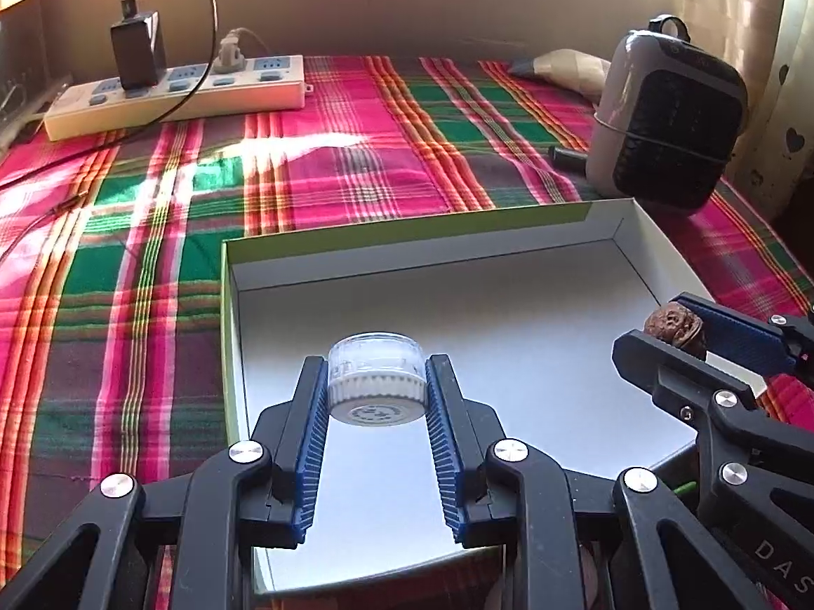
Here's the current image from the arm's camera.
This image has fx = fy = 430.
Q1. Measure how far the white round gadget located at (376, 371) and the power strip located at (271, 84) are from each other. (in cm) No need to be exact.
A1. about 30 centimetres

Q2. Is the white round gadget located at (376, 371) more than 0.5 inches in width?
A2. yes

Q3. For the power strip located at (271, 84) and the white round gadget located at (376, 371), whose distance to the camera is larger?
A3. the power strip

